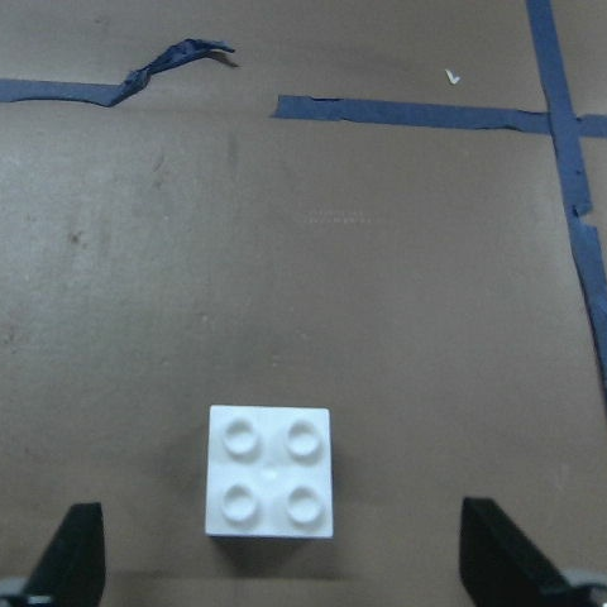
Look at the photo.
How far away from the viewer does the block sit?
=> 6.0in.
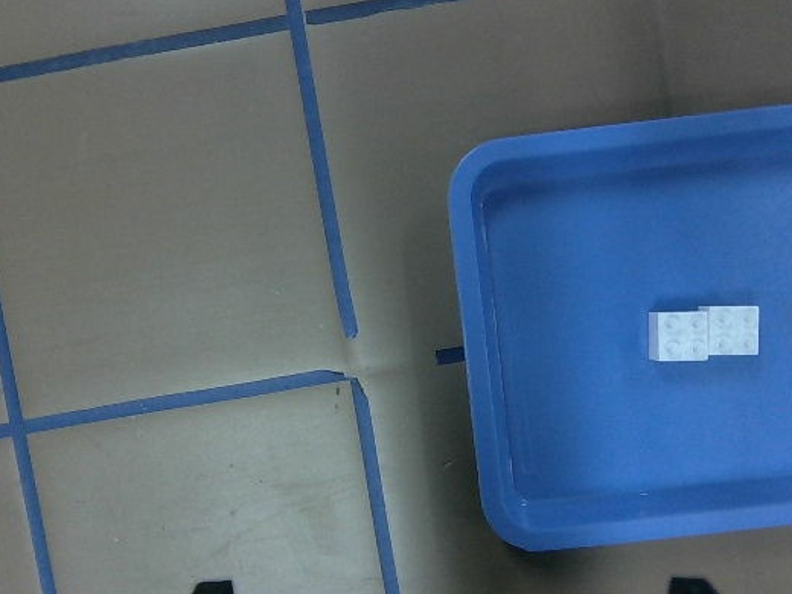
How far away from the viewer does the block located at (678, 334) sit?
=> 18.0in.
